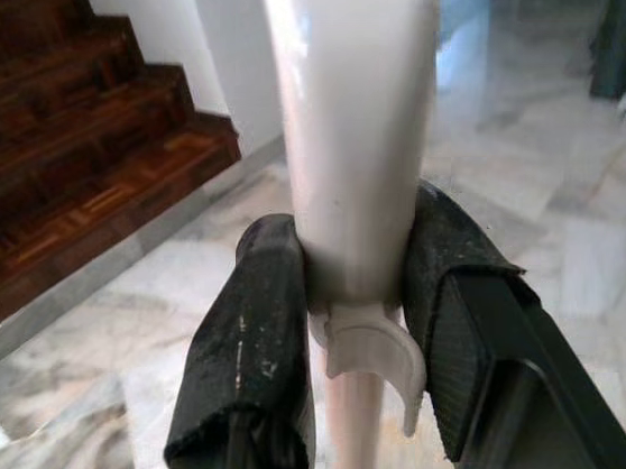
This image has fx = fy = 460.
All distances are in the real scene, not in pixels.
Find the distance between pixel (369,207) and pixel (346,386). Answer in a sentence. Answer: That's roughly 4.8 centimeters.
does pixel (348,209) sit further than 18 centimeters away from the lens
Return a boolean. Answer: False
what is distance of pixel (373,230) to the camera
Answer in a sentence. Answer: The depth is 7.3 centimeters.
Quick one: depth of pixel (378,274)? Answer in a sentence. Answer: I'd say 7.9 centimeters.
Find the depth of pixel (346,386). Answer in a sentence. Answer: It's 10.1 centimeters away.
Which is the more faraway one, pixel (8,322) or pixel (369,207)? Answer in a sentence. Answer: Pixel (8,322) is more distant.
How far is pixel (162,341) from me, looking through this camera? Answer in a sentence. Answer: I'd say 108.3 centimeters.
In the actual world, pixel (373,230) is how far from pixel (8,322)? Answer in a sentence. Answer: The distance is about 132.6 centimeters.
